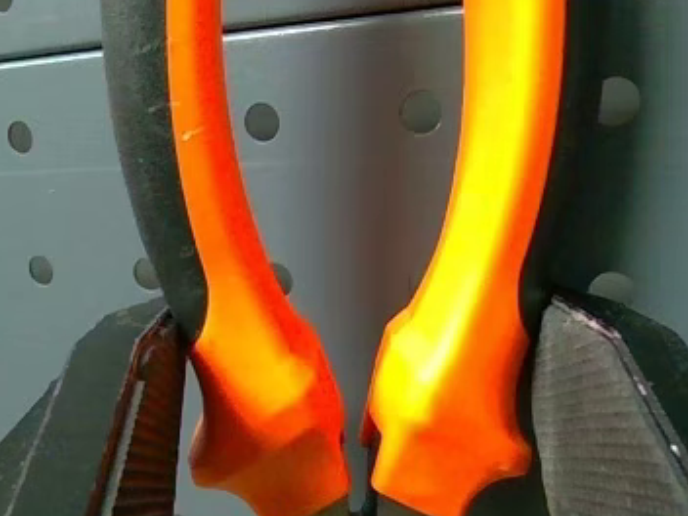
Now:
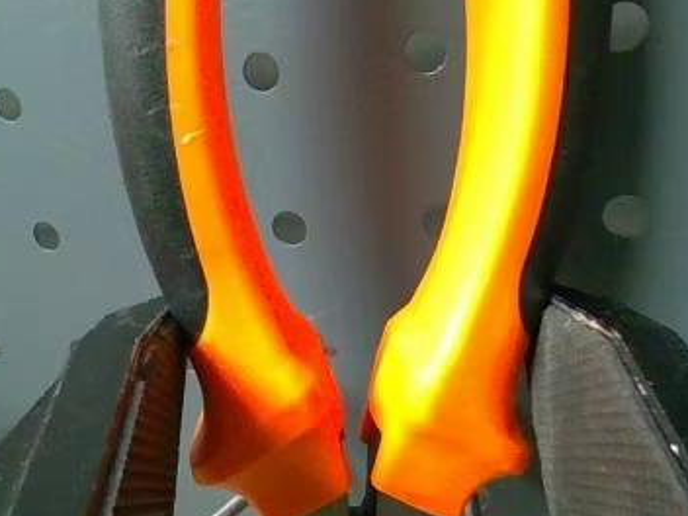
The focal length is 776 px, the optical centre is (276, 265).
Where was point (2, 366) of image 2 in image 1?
out of view
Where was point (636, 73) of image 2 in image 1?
hidden
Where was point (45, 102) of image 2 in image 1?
hidden
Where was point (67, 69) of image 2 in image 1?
hidden
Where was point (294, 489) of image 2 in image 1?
on the gripper
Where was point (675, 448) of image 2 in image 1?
on the gripper
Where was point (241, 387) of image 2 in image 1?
moved
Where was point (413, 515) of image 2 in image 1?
on the gripper
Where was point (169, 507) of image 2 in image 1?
on the gripper
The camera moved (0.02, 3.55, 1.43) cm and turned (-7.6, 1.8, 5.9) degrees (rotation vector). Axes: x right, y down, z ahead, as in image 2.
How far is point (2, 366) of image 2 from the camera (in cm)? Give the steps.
Match in image 1: out of view, so can't triangulate
Estimated depth ≈ 16.5 cm
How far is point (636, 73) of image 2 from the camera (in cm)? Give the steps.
Match in image 1: hidden, so can't triangulate
Estimated depth ≈ 9.9 cm
